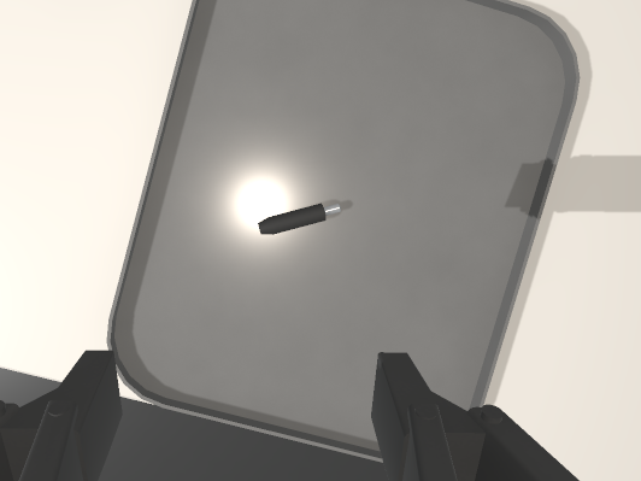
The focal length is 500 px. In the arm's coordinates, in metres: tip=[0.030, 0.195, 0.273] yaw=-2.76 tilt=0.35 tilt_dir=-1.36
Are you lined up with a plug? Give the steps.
Plug: pixel (297, 218)
Spot straight below the gripper: (238, 284)
Error right in the picture ≈ 0.036 m
Error up in the picture ≈ 0.042 m
Picture right, in the arm's axes = (cos(yaw), sin(yaw)) = (cos(-2.76), sin(-2.76)) = (-0.928, -0.372)
Picture up, in the arm's axes = (-sin(yaw), cos(yaw)) = (0.372, -0.928)
Move = error right * picture right + error up * picture up = 0.036 * (-0.928, -0.372) + 0.042 * (0.372, -0.928) = (-0.018, -0.052) m
New position = tip + move = (0.030, 0.195) + (-0.018, -0.052) = (0.012, 0.143) m
Distance to move = sqrt((-0.018)^2 + (-0.052)^2) = 0.055 m
Lined up (within 0.02 m)? 0.055 >= 0.02, so no
